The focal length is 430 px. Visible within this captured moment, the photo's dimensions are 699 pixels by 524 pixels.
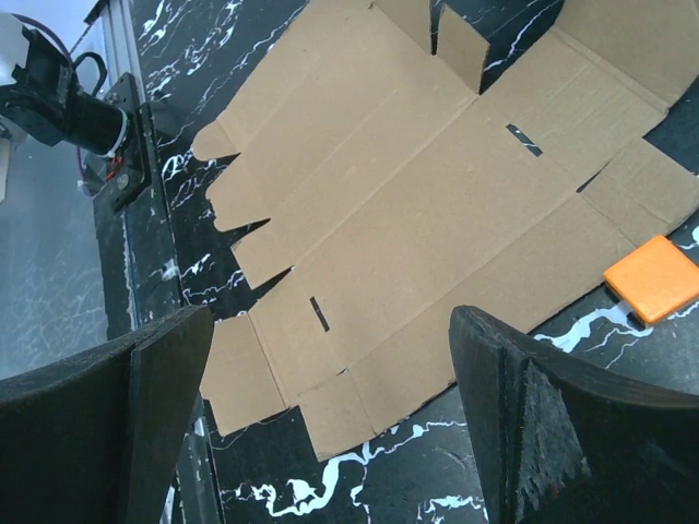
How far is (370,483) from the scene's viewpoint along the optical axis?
0.860 feet

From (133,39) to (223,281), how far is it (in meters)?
0.44

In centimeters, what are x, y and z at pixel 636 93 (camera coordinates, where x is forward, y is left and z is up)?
(22.7, -15.3, 9.2)

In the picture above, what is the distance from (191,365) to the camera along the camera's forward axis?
0.13 meters

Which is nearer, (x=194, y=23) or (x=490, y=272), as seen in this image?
(x=490, y=272)

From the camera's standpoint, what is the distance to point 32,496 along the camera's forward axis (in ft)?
0.23

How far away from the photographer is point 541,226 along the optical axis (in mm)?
239

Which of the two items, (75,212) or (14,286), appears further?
(14,286)

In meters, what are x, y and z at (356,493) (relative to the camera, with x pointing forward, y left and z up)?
(0.266, -0.004, -0.142)

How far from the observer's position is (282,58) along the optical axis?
38.4 centimetres

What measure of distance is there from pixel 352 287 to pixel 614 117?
184mm

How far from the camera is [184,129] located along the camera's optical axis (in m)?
0.47

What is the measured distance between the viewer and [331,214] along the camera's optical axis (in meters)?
0.32

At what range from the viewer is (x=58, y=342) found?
0.53 meters

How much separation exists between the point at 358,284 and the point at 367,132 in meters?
0.12

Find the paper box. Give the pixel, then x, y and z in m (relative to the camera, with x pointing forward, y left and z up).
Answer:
(437,207), at (0.276, -0.056, 0.037)

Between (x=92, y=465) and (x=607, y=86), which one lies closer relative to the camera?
(x=92, y=465)

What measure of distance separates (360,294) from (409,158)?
99mm
